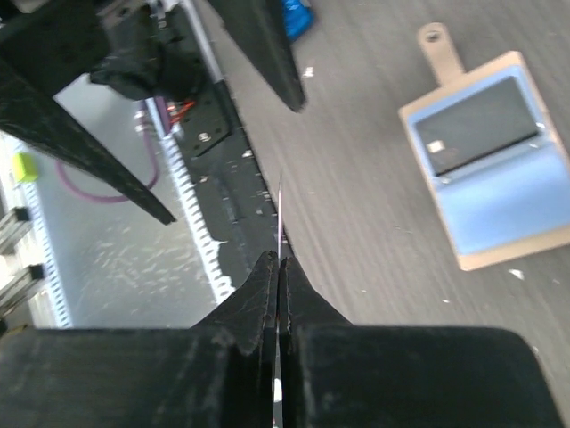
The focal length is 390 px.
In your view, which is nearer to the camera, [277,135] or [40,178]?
[277,135]

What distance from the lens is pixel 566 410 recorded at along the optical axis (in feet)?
0.99

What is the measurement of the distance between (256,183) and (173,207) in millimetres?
140

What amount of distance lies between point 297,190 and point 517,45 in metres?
0.24

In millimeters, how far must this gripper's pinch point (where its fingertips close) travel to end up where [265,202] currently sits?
303

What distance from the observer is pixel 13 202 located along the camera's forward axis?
2.508 feet

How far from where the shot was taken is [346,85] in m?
0.39

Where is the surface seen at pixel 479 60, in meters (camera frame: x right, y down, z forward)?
(0.167, -0.132, 0.328)

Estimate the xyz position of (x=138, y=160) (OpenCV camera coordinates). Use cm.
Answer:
(-21.4, -7.9, 56.2)

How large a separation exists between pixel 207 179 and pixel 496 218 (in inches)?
12.95

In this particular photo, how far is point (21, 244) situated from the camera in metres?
0.75

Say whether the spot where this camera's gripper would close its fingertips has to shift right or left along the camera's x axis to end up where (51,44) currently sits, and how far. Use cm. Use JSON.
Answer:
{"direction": "left", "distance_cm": 8.8}

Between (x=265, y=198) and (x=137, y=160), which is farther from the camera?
(x=137, y=160)

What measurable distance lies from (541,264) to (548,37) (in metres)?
0.18

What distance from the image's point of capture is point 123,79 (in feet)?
1.29

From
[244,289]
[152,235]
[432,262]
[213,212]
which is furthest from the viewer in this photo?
[152,235]

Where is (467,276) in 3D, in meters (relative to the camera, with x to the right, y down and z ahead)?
(0.161, 0.056, 0.338)

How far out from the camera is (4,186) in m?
0.78

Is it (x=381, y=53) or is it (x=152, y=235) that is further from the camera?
(x=152, y=235)

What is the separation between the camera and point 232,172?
1.554 ft

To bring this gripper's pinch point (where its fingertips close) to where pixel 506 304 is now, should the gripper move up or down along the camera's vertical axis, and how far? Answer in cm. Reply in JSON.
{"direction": "down", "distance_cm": 5.9}

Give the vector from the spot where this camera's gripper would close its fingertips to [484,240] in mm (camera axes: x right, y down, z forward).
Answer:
(169, 5, 170)

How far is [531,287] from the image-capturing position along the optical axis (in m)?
0.31

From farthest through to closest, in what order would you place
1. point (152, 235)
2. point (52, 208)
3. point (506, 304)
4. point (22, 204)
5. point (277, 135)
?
point (22, 204) > point (52, 208) > point (152, 235) > point (277, 135) > point (506, 304)

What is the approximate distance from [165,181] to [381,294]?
0.33 meters

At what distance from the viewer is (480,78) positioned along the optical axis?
323 millimetres

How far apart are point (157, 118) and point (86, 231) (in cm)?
24.0
